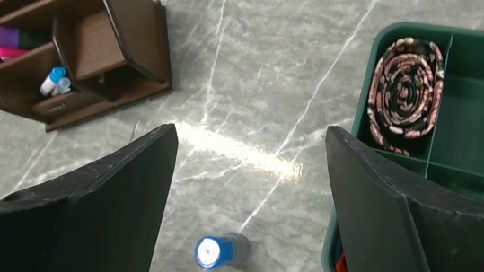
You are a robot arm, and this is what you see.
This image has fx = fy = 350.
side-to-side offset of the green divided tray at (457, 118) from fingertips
Right: 20.4 centimeters.
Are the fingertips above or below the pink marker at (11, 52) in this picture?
Below.
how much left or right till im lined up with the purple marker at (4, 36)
Left: 29.7 centimeters.
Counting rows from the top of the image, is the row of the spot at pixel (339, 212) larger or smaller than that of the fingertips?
Larger.
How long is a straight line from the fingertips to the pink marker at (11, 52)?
Approx. 41.1 centimeters.
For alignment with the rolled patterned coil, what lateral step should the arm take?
Right: 14.9 centimeters.
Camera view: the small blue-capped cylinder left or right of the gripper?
Left.
